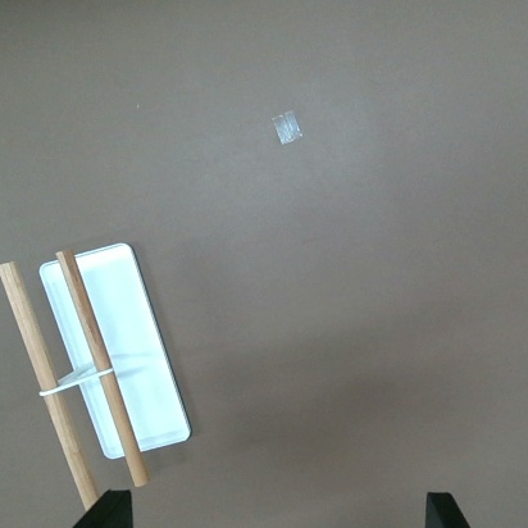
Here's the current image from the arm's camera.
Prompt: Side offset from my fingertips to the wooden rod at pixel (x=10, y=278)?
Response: 25.4 cm left

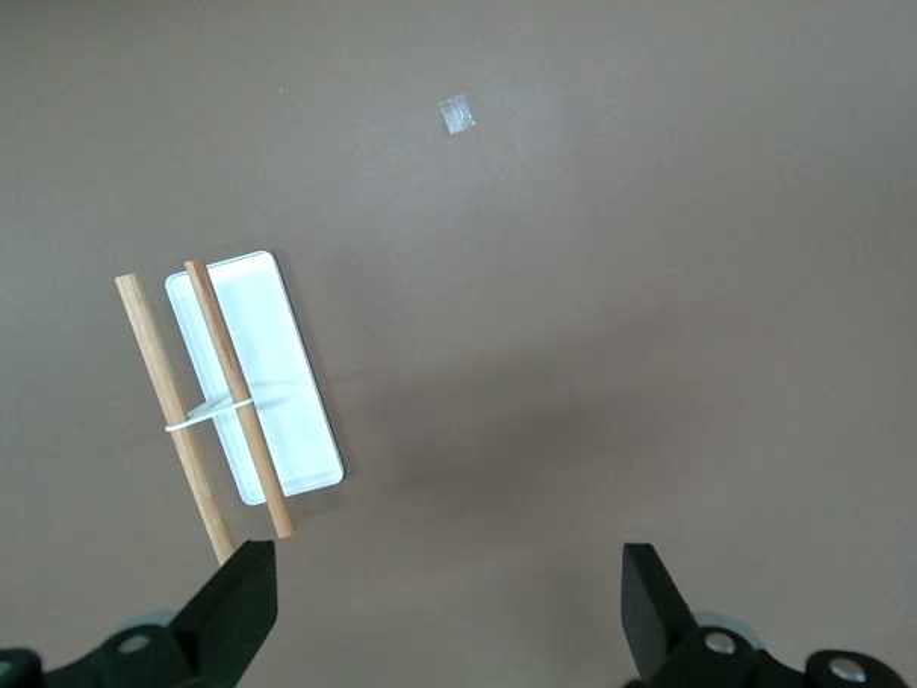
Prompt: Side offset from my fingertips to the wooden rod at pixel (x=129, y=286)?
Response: 25.7 cm left

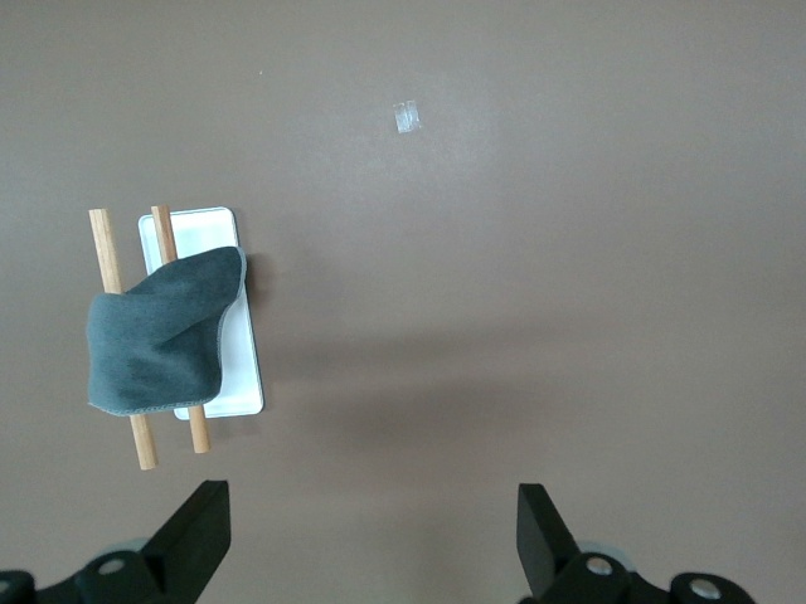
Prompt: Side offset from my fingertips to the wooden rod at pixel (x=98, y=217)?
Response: 25.6 cm left

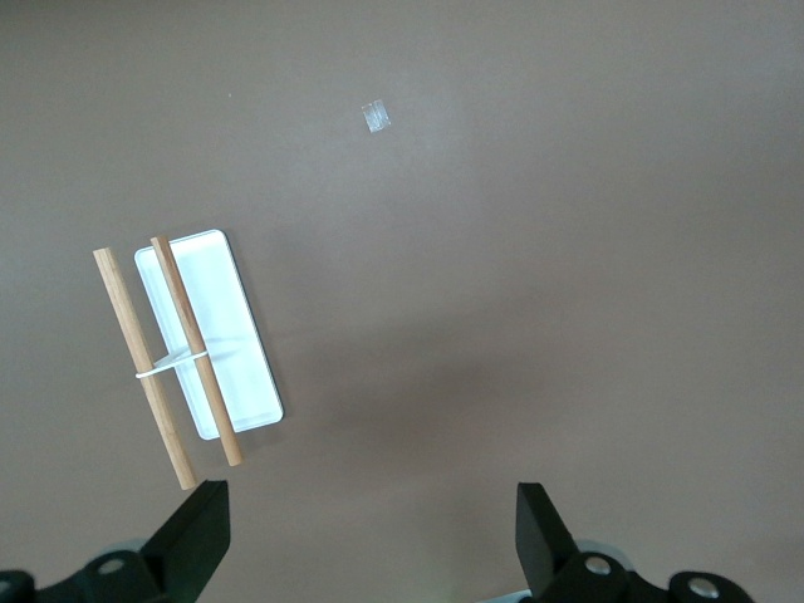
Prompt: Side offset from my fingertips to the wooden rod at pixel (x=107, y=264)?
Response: 25.8 cm left

